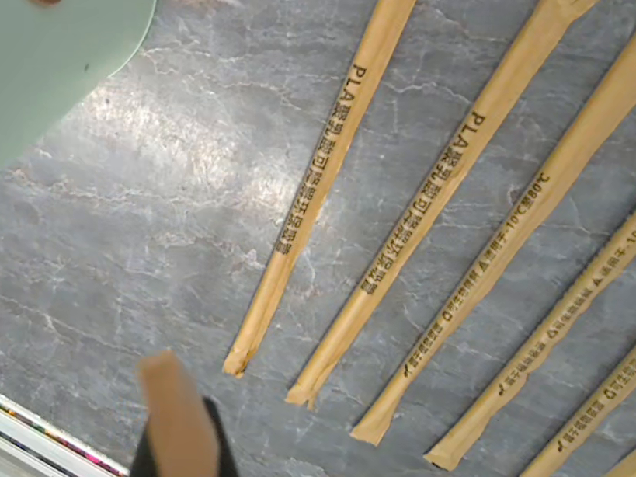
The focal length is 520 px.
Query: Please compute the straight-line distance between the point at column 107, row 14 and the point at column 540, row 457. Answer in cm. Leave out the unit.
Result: 27.4
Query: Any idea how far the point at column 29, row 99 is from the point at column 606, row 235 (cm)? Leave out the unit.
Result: 21.8
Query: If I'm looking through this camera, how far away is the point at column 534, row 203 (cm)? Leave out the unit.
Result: 23.0
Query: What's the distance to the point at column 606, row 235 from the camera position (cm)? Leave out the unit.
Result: 24.1
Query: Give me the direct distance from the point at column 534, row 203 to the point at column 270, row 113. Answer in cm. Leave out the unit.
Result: 10.4
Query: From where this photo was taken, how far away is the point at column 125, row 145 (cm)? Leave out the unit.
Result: 23.0
